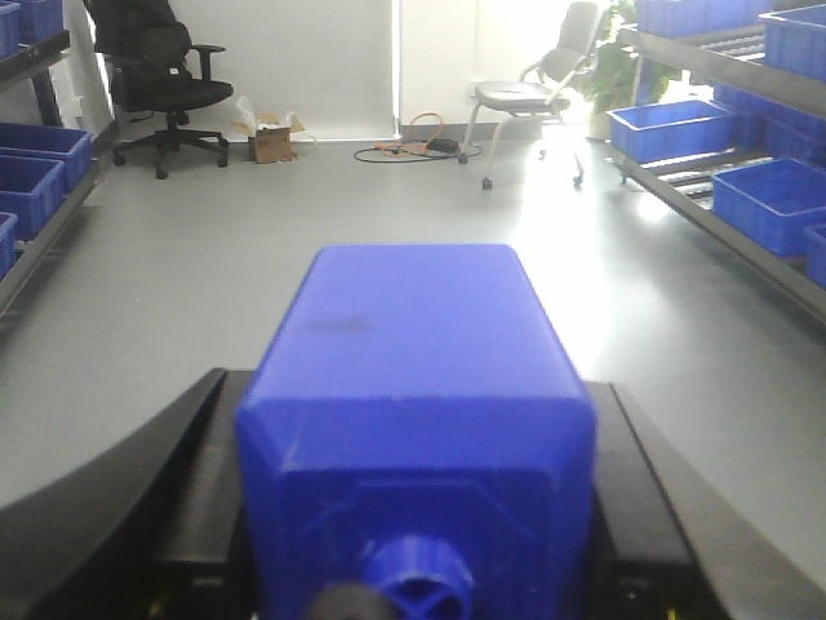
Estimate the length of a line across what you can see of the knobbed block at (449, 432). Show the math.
Physical size: about 4.2 cm
Opposite edges: (238, 432), (595, 432)
Apparent size = 595 - 238 = 357 px
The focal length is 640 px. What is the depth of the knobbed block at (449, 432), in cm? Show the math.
Distance from the camera = focal length * physical size / apparent size = 640 * 4.2 / 357 = 7.5 cm
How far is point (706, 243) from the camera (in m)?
2.530
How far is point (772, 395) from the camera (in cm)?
170.5
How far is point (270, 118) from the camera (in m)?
3.591
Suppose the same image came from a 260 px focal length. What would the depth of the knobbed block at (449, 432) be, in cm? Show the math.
Distance from the camera = focal length * physical size / apparent size = 260 * 4.2 / 357 = 3.1 cm
